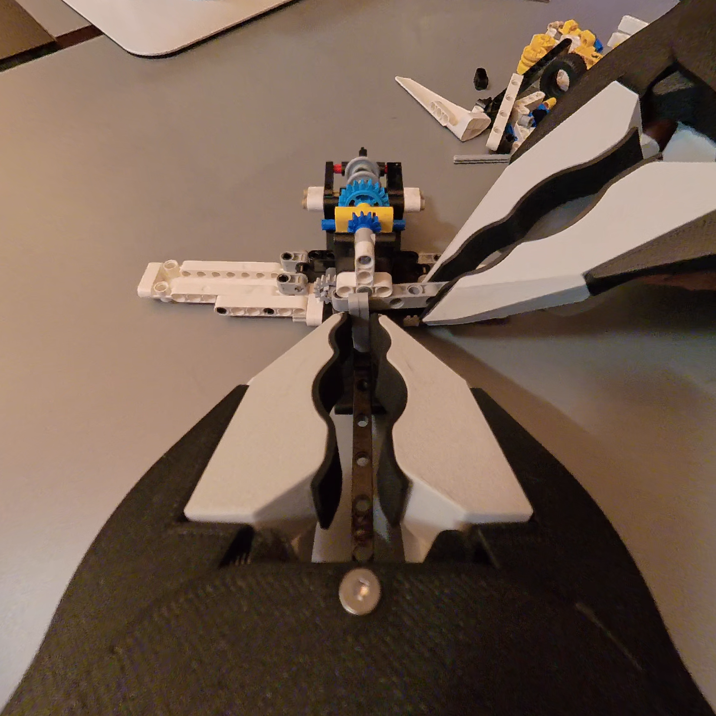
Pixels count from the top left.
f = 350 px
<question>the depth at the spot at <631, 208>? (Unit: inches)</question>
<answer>approx. 4.2 inches</answer>
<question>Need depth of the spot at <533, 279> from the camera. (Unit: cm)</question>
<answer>approx. 12.1 centimeters</answer>
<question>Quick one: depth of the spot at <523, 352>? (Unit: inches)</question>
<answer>approx. 7.1 inches</answer>
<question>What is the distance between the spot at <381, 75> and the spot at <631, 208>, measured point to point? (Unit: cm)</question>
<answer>approx. 25.6 centimeters</answer>
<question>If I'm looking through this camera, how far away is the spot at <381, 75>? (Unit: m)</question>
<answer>approx. 0.276 meters</answer>
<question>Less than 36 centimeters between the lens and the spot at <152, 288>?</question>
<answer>yep</answer>
